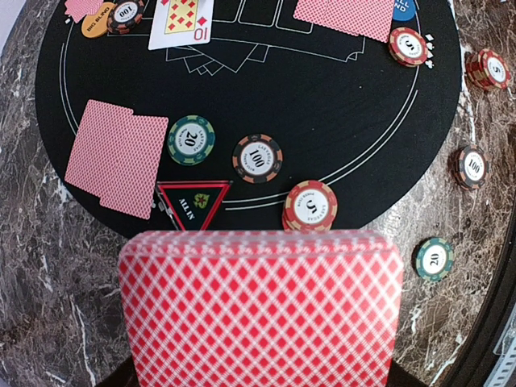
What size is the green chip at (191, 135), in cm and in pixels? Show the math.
Actual size ≈ 4.2 cm
Endpoints: (191, 115), (191, 165)
Size in pixels = 165 − 115 = 50 px
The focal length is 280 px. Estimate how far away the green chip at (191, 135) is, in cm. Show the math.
Depth = focal length × actual size ÷ size in pixels = 280 × 4.2 ÷ 50 = 23.5 cm
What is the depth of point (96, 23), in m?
0.235
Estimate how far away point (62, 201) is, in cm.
24.7
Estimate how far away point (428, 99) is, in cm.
20.7
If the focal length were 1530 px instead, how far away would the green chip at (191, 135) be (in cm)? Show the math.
Depth = focal length × actual size ÷ size in pixels = 1530 × 4.2 ÷ 50 = 128.5 cm
